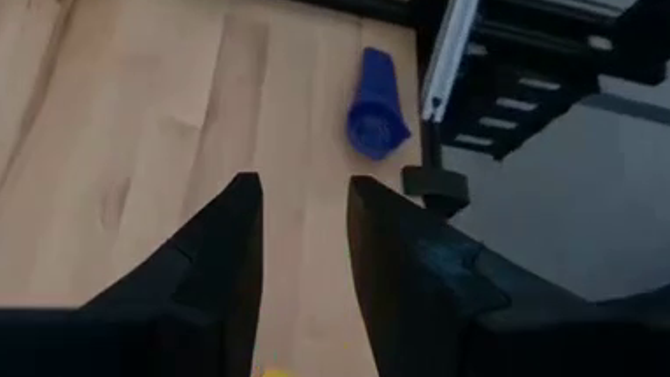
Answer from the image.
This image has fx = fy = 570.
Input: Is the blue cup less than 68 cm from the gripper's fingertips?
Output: yes
